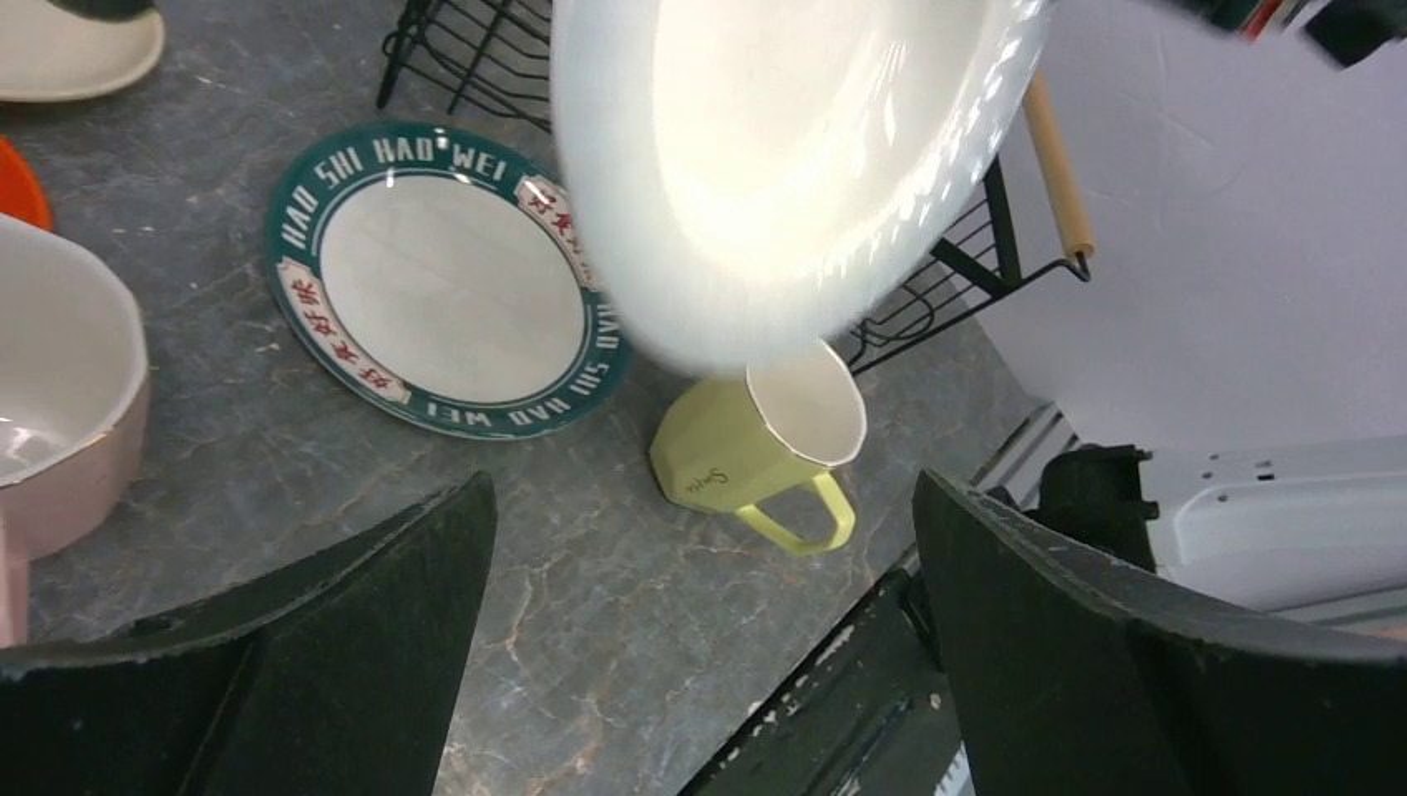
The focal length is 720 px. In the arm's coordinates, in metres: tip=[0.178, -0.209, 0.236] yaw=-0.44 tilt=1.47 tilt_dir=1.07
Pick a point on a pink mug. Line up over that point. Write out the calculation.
Pink mug: at (75, 393)
Spot straight below the gripper: (411, 682)
Error right in the picture ≈ -0.140 m
Error up in the picture ≈ 0.068 m
Picture right, in the arm's axes = (cos(yaw), sin(yaw)) = (cos(-0.44), sin(-0.44)) = (0.905, -0.426)
Picture up, in the arm's axes = (-sin(yaw), cos(yaw)) = (0.426, 0.905)
Move = error right × picture right + error up × picture up = -0.140 × (0.905, -0.426) + 0.068 × (0.426, 0.905) = (-0.098, 0.121) m
New position = tip + move = (0.178, -0.209) + (-0.098, 0.121) = (0.080, -0.088) m
Length of the move = √((-0.098)² + 0.121²) = 0.156 m
Lined up already (within 0.02 m)? 0.156 ≥ 0.02, so no
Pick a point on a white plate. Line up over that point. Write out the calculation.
White plate: at (778, 128)
Spot straight below the gripper: (411, 682)
Error right in the picture ≈ 0.009 m
Error up in the picture ≈ 0.099 m
Picture right, in the arm's axes = (cos(yaw), sin(yaw)) = (cos(-0.44), sin(-0.44)) = (0.905, -0.426)
Picture up, in the arm's axes = (-sin(yaw), cos(yaw)) = (0.426, 0.905)
Move = error right × picture right + error up × picture up = 0.009 × (0.905, -0.426) + 0.099 × (0.426, 0.905) = (0.050, 0.086) m
New position = tip + move = (0.178, -0.209) + (0.050, 0.086) = (0.228, -0.123) m
Length of the move = √(0.050² + 0.086²) = 0.099 m
Lined up already (within 0.02 m)? 0.099 ≥ 0.02, so no
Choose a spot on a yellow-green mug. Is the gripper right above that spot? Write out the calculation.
Yellow-green mug: at (759, 430)
Spot straight below the gripper: (411, 682)
Error right in the picture ≈ 0.112 m
Error up in the picture ≈ 0.110 m
Picture right, in the arm's axes = (cos(yaw), sin(yaw)) = (cos(-0.44), sin(-0.44)) = (0.905, -0.426)
Picture up, in the arm's axes = (-sin(yaw), cos(yaw)) = (0.426, 0.905)
Move = error right × picture right + error up × picture up = 0.112 × (0.905, -0.426) + 0.110 × (0.426, 0.905) = (0.148, 0.052) m
New position = tip + move = (0.178, -0.209) + (0.148, 0.052) = (0.326, -0.157) m
Length of the move = √(0.148² + 0.052²) = 0.157 m
Lined up (within 0.02 m)? 0.157 ≥ 0.02, so no
